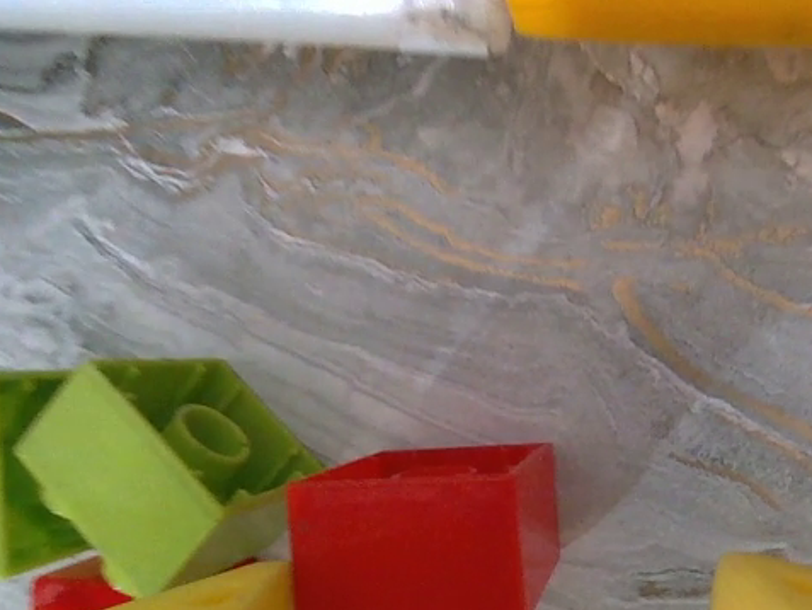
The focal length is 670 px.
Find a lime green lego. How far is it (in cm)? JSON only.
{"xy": [9, 534], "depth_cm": 10.0}
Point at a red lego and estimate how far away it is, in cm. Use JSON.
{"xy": [409, 540], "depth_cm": 8.4}
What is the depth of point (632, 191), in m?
0.110
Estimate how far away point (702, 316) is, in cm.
10.7
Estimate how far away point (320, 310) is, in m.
0.122
